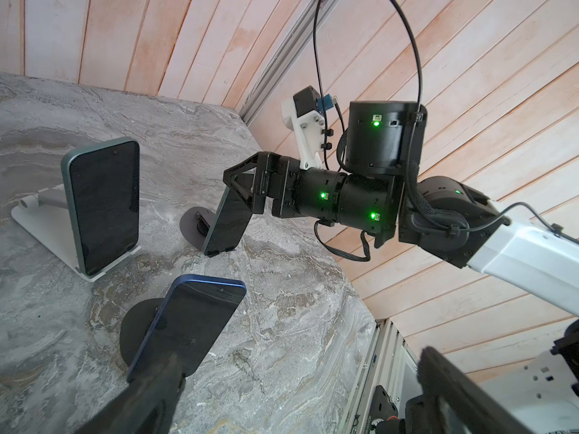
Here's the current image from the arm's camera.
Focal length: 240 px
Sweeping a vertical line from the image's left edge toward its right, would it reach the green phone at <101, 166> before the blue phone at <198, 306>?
Yes
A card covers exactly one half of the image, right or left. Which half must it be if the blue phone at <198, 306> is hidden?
Left
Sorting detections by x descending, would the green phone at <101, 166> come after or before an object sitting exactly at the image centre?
After
